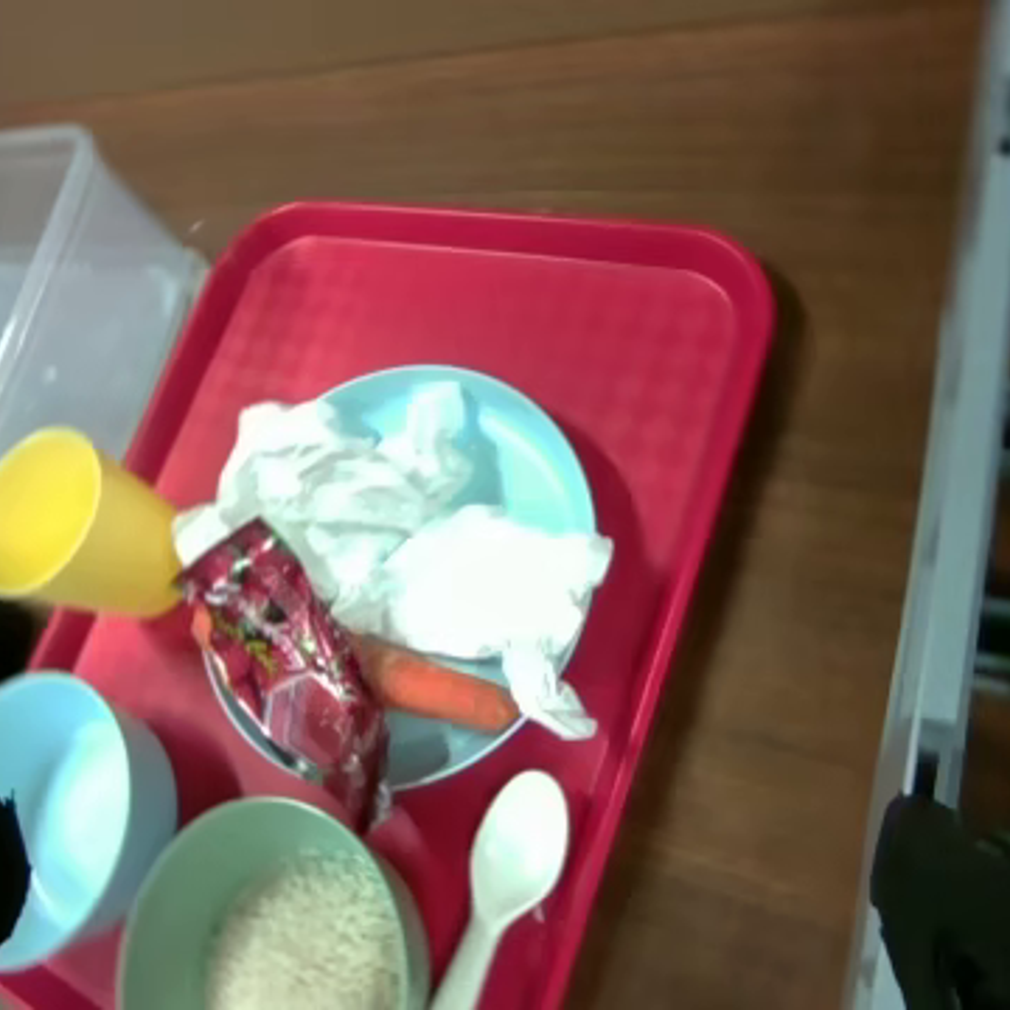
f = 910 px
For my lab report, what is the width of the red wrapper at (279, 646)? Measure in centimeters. About 5 cm.
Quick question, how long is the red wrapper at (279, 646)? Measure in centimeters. It comes to about 12 cm.
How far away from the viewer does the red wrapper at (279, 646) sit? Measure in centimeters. 37 cm, roughly.
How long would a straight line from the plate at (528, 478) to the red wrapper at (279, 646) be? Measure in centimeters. Around 12 cm.
